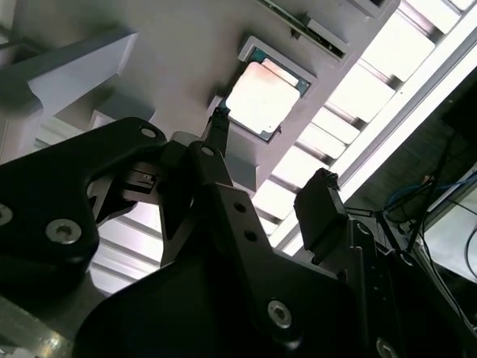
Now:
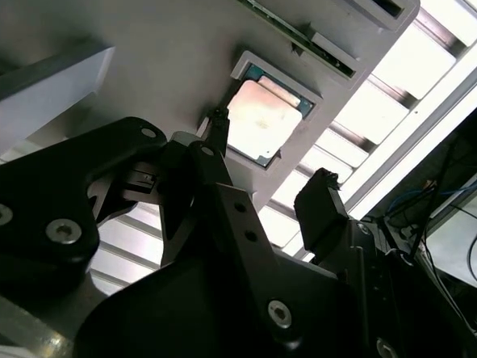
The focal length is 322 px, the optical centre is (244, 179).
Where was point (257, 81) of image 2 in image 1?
[260, 62]
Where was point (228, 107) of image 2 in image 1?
[234, 87]
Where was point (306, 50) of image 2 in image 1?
[303, 34]
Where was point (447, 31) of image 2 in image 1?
[427, 20]
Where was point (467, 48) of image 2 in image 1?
[444, 35]
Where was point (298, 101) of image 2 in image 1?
[296, 81]
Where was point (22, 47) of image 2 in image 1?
[56, 33]
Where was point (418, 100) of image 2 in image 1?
[403, 82]
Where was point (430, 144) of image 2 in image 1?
[414, 122]
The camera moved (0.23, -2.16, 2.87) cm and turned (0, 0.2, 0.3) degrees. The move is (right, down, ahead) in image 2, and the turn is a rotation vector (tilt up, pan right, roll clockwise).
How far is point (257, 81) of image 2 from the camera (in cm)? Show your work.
Match in image 1: (260, 62)
Lens distortion: small
With the camera's turn undone = (260, 62) rotated by (0, -0.2, -0.3) degrees = (258, 62)
Shift in y = 62 − 81 = -19 px
Pixels from centre = 62 − 179 = -117 px
Depth = (focal length × move down − pixels from centre × move ahead) ÷ shift = (322 × (-2.16) − (-117) × 2.87) ÷ (-19) = (-695.52 − (-335.79)) ÷ (-19) = -359.73 ÷ (-19) = 18.9 cm
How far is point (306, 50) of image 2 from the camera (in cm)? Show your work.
Match in image 1: (303, 34)
Lens distortion: small
With the camera's turn undone = (303, 34) rotated by (0, -0.2, -0.3) degrees = (301, 34)
Shift in y = 34 − 50 = -16 px
Pixels from centre = 34 − 179 = -145 px
Depth = (focal length × move down − pixels from centre × move ahead) ÷ shift = (322 × (-2.16) − (-145) × 2.87) ÷ (-16) = (-695.52 − (-416.15)) ÷ (-16) = -279.37 ÷ (-16) = 17.5 cm
